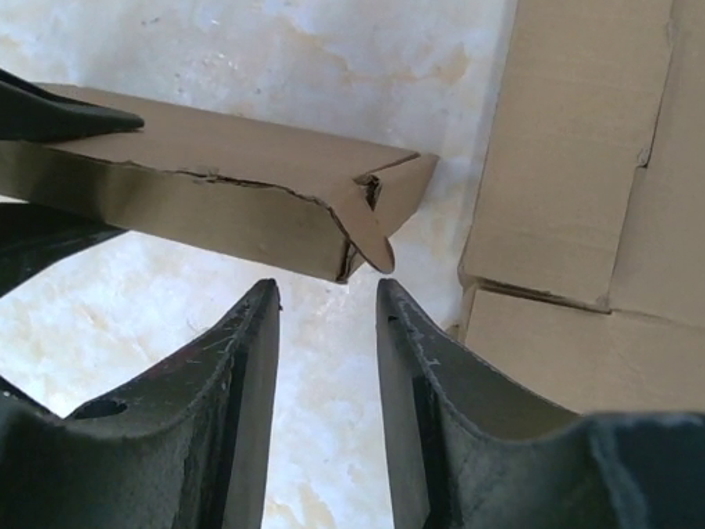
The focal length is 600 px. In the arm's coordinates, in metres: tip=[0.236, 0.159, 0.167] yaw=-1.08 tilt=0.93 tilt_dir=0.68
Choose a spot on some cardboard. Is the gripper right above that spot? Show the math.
Cardboard: pixel (284, 197)
Spot straight below the gripper: (349, 283)
Gap right in the picture ≈ -0.016 m
Gap up in the picture ≈ 0.025 m
Picture right, in the arm's axes = (cos(yaw), sin(yaw)) = (cos(-1.08), sin(-1.08)) = (0.471, -0.882)
Picture up, in the arm's axes = (-sin(yaw), cos(yaw)) = (0.882, 0.471)
Move = gap right × picture right + gap up × picture up = -0.016 × (0.471, -0.882) + 0.025 × (0.882, 0.471) = (0.015, 0.026) m
Goal = tip + move = (0.236, 0.159) + (0.015, 0.026) = (0.251, 0.185) m
Distance to move = √(0.015² + 0.026²) = 0.030 m
Lined up (within 0.02 m)? 0.030 ≥ 0.02, so no
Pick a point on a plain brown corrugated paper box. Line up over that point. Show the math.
Plain brown corrugated paper box: pixel (695, 263)
Spot straight below the gripper: (349, 283)
Gap right in the picture ≈ 0.123 m
Gap up in the picture ≈ 0.003 m
Picture right, in the arm's axes = (cos(yaw), sin(yaw)) = (cos(-1.08), sin(-1.08)) = (0.471, -0.882)
Picture up, in the arm's axes = (-sin(yaw), cos(yaw)) = (0.882, 0.471)
Move = gap right × picture right + gap up × picture up = 0.123 × (0.471, -0.882) + 0.003 × (0.882, 0.471) = (0.061, -0.107) m
Goal = tip + move = (0.236, 0.159) + (0.061, -0.107) = (0.297, 0.052) m
Distance to move = √(0.061² + (-0.107)²) = 0.123 m
Lined up before moving (within 0.02 m)? 0.123 ≥ 0.02, so no
